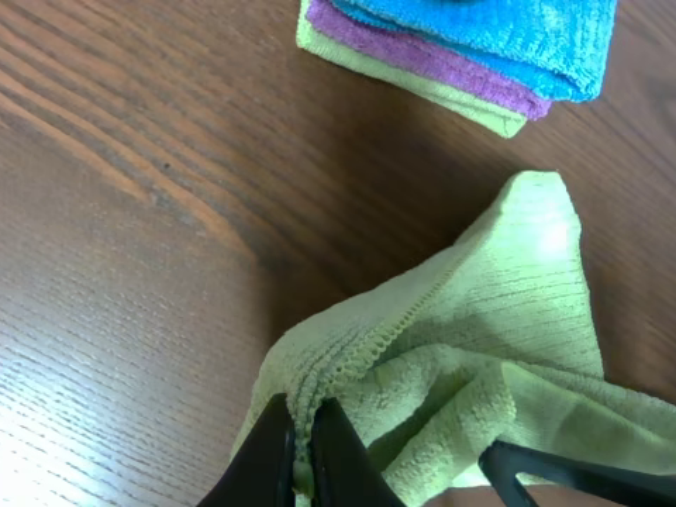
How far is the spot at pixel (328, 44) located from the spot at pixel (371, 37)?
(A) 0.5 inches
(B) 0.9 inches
B
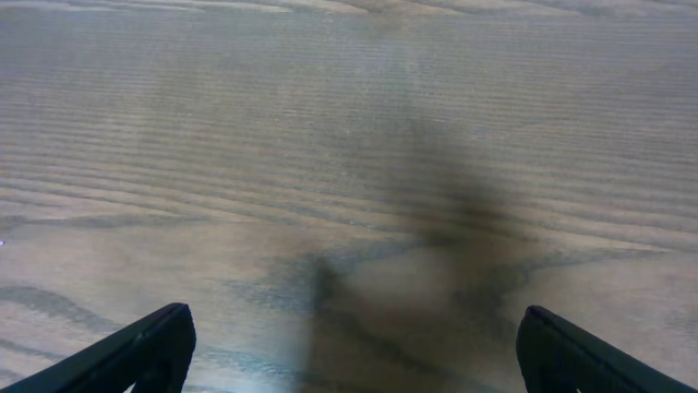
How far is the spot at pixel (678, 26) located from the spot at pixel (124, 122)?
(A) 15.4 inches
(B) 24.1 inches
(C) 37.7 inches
A
